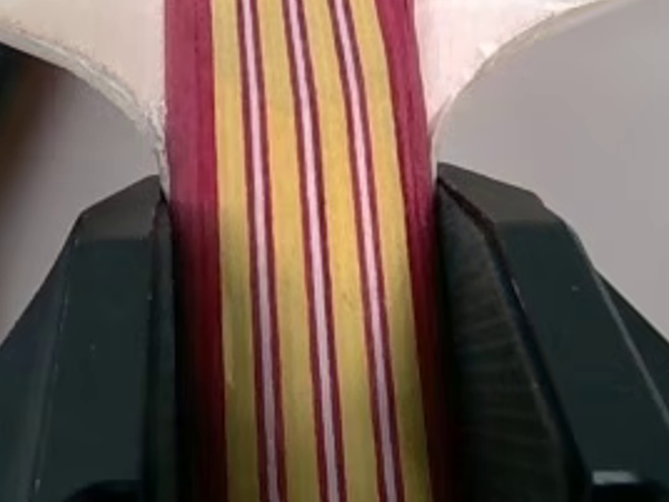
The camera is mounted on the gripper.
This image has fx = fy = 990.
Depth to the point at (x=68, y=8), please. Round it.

About 10 cm from the camera.

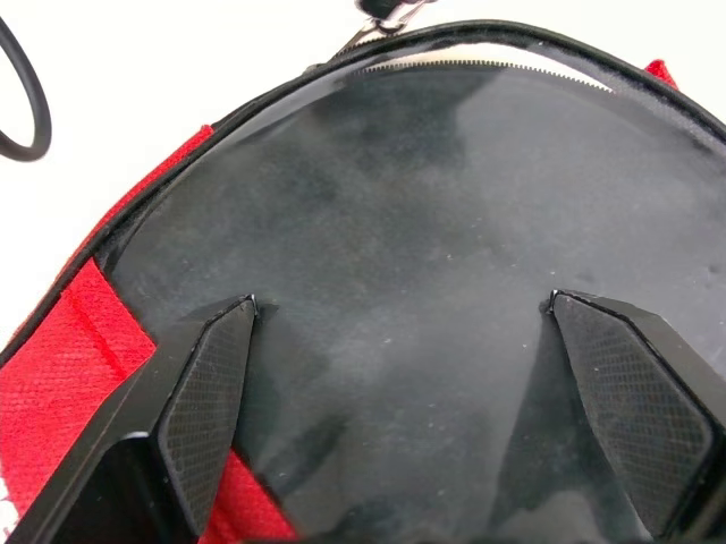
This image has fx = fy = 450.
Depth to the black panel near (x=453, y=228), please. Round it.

About 11 cm from the camera.

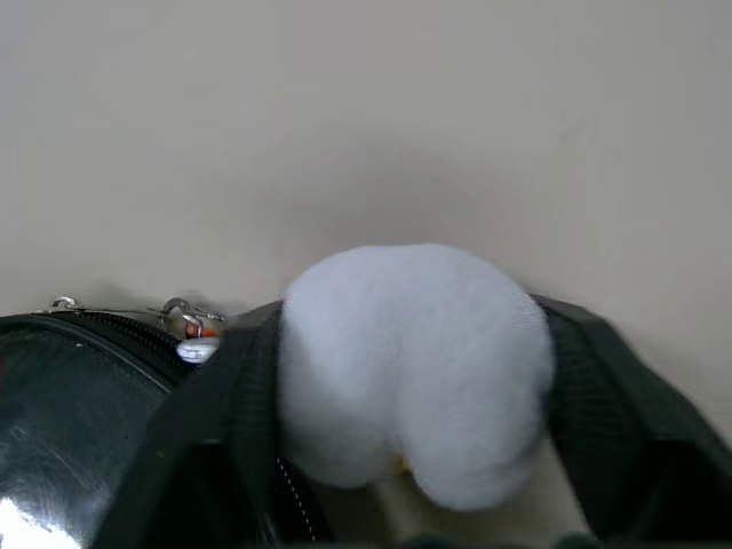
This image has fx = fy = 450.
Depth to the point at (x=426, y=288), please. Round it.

About 8 cm from the camera.

